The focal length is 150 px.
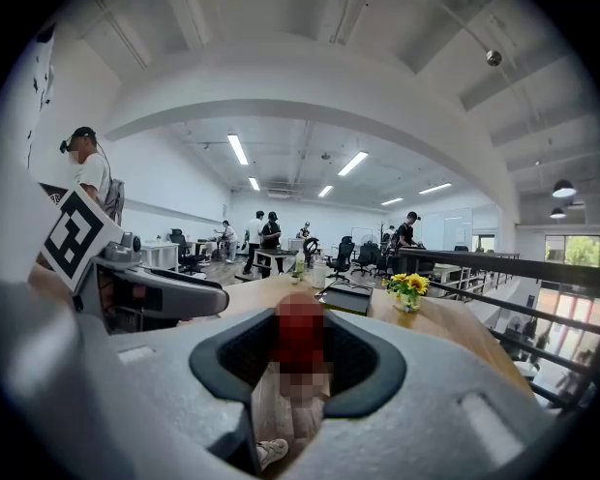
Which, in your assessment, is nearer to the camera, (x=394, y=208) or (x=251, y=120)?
(x=251, y=120)

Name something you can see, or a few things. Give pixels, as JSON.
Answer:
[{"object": "pale shoe", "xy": [272, 451]}]

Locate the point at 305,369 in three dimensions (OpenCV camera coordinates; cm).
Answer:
(0.3, 9.0, 8.2)

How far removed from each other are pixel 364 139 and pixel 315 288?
3.683 metres

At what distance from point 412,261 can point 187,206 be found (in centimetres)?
470.6

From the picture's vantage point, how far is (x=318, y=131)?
2.847 metres

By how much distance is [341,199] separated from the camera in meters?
5.686

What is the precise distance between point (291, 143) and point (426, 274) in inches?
147.61

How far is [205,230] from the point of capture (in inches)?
174.70

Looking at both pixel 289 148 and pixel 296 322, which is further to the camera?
pixel 289 148

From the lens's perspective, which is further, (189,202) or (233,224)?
(233,224)

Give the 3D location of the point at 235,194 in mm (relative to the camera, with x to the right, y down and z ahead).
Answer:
(-2658, -1896, 5640)

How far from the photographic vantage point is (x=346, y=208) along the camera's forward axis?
5642mm

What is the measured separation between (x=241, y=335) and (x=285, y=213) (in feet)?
18.553

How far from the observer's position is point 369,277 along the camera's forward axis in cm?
379.4

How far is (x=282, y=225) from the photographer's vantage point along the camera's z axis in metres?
5.546

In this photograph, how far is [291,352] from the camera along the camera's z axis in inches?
3.29

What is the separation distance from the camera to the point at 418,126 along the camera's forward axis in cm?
107.2
